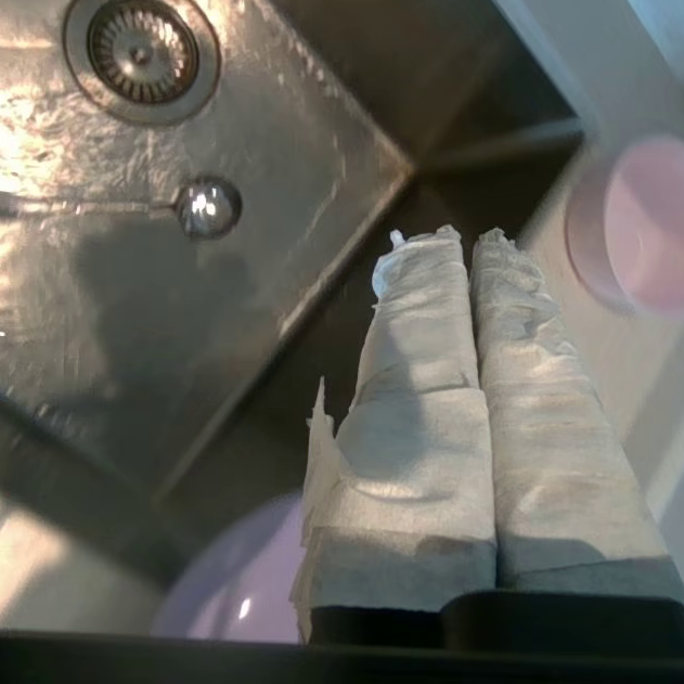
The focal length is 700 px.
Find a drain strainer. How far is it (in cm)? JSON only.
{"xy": [139, 35], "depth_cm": 54.9}
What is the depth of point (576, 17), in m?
0.506
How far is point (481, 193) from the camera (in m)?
0.570
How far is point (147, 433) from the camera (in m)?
0.539
